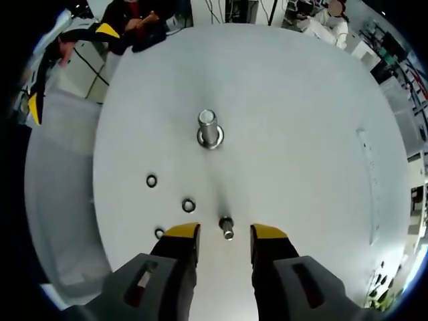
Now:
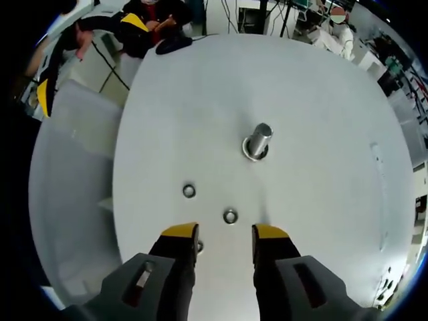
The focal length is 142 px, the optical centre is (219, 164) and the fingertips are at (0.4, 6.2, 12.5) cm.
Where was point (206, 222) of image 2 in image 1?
[168, 211]
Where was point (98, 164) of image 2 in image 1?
[83, 163]
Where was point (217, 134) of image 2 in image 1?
[178, 125]
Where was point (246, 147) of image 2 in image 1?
[201, 136]
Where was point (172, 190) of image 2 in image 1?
[138, 182]
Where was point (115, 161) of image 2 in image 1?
[95, 159]
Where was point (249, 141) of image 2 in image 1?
[201, 130]
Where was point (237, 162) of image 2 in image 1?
[195, 152]
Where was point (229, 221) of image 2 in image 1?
[187, 210]
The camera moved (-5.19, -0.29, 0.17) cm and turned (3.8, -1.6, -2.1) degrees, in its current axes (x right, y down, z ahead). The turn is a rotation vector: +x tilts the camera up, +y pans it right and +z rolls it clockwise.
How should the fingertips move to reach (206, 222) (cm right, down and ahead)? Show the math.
Same point in image 1: (168, 211)
Lens distortion: too large to triangulate
Depth by eye ≈ 17.4 cm
Right of the camera ≈ -1.7 cm
Down from the camera ≈ 7.6 cm
Offset = (right, down, depth) − fingertips = (-1.7, 7.6, 17.4) − (0.4, 6.2, 12.5) = (-2.1, 1.4, 4.9) cm
Would closing now pinch that exact spot? no
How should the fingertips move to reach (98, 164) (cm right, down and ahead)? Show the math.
Same point in image 1: (83, 163)
Lens distortion: too large to triangulate
Depth by eye ≈ 20.3 cm
Right of the camera ≈ -23.4 cm
Down from the camera ≈ 0.1 cm
Offset = (right, down, depth) − fingertips = (-23.4, 0.1, 20.3) − (0.4, 6.2, 12.5) = (-23.8, -6.1, 7.8) cm
Would closing now pinch that exact spot? no
